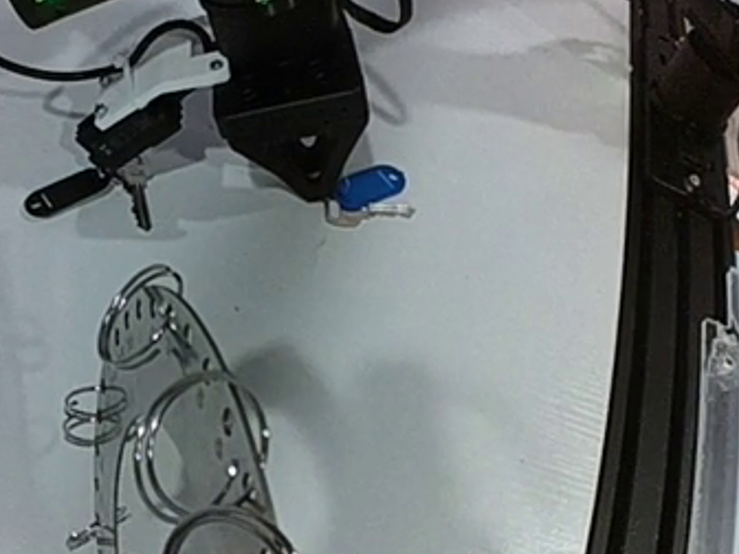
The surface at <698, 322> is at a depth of 44 cm.
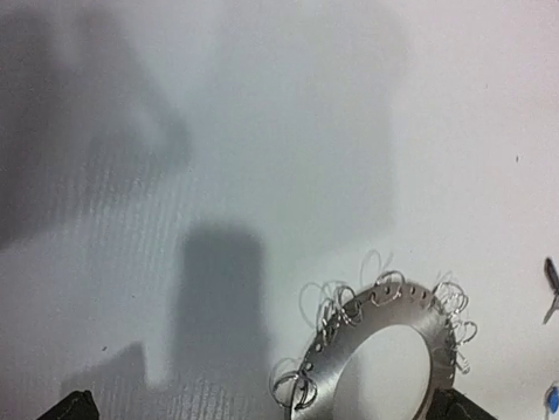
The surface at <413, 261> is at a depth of 24 cm.
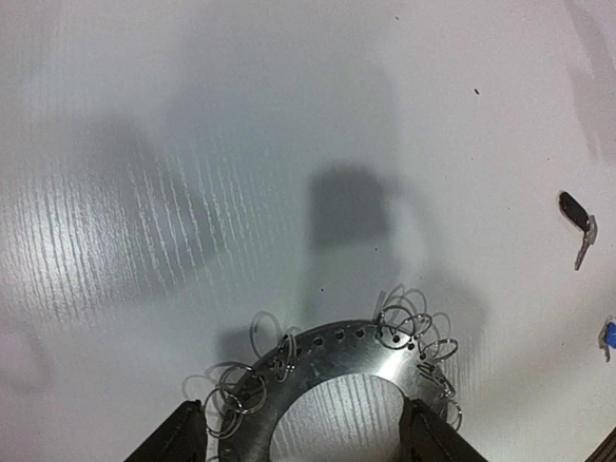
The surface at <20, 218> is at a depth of 13 cm.
